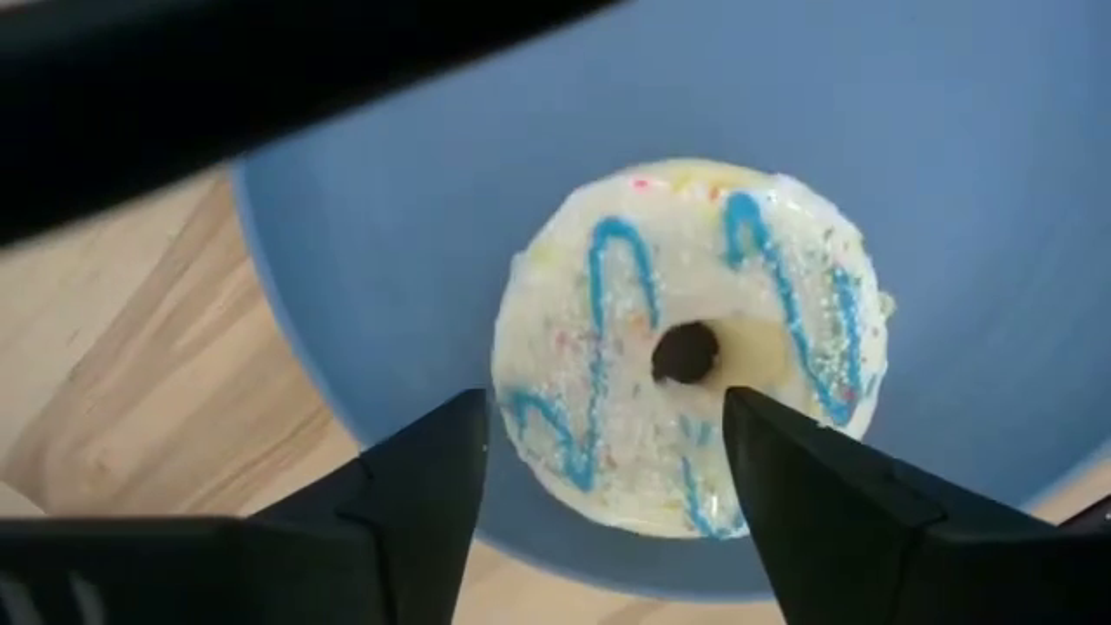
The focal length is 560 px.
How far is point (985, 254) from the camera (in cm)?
13.8
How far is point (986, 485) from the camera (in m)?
0.135
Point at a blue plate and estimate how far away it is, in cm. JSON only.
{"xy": [972, 207], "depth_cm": 13.6}
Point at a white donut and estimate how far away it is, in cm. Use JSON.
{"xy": [690, 348], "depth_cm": 11.5}
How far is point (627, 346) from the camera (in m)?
0.109
